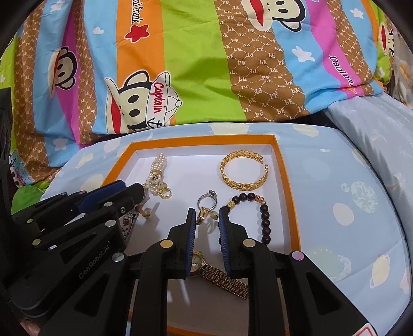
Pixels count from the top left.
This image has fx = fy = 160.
| measured depth of the orange-rimmed white box located at x=288, y=196 | 125 mm |
| farther from viewpoint the gold earring located at x=204, y=215 vs the surface at x=305, y=153 | the surface at x=305, y=153 |
| closest to lens, the surface at x=158, y=127 or the surface at x=188, y=240 | the surface at x=188, y=240 |
